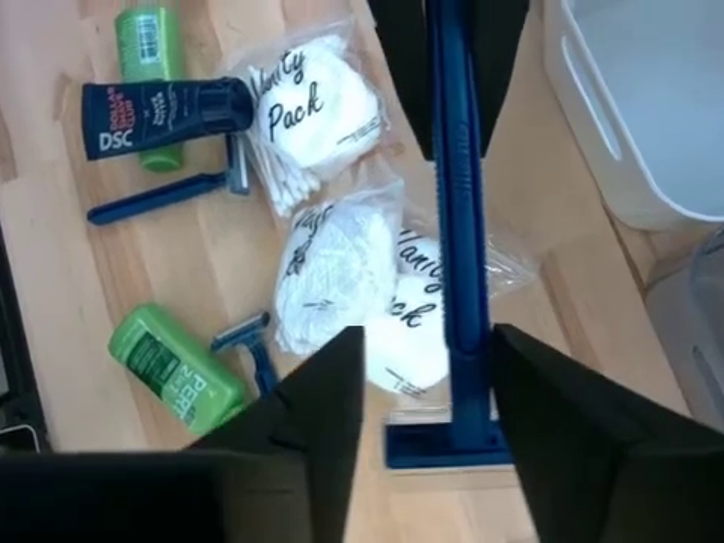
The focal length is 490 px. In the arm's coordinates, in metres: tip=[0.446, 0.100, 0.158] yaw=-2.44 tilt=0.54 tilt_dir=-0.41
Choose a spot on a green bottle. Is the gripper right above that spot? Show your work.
Green bottle: at (159, 352)
Going straight down, the gripper lands at: (437, 353)
Offset right in the image ≈ -0.175 m
Offset up in the image ≈ -0.009 m
Image right, in the arm's axes = (cos(yaw), sin(yaw)) = (cos(-2.44), sin(-2.44)) = (-0.764, -0.645)
Image up, in the arm's axes = (-sin(yaw), cos(yaw)) = (0.645, -0.764)
Move = offset right × image right + offset up × image up = -0.175 × (-0.764, -0.645) + (-0.009) × (0.645, -0.764) = (0.128, 0.120) m
Goal = tip + move = (0.446, 0.100) + (0.128, 0.120) = (0.574, 0.220) m
Length of the move = √(0.128² + 0.120²) = 0.175 m
Lined up (within 0.02 m)? 0.175 ≥ 0.02, so no
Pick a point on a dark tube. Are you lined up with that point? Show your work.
Dark tube: at (156, 113)
Going straight down, the gripper lands at: (437, 353)
Offset right in the image ≈ -0.176 m
Offset up in the image ≈ 0.124 m
Image right, in the arm's axes = (cos(yaw), sin(yaw)) = (cos(-2.44), sin(-2.44)) = (-0.764, -0.645)
Image up, in the arm's axes = (-sin(yaw), cos(yaw)) = (0.645, -0.764)
Move = offset right × image right + offset up × image up = -0.176 × (-0.764, -0.645) + 0.124 × (0.645, -0.764) = (0.214, 0.019) m
Goal = tip + move = (0.446, 0.100) + (0.214, 0.019) = (0.660, 0.119) m
Length of the move = √(0.214² + 0.019²) = 0.215 m
Lined up (within 0.02 m)? 0.215 ≥ 0.02, so no
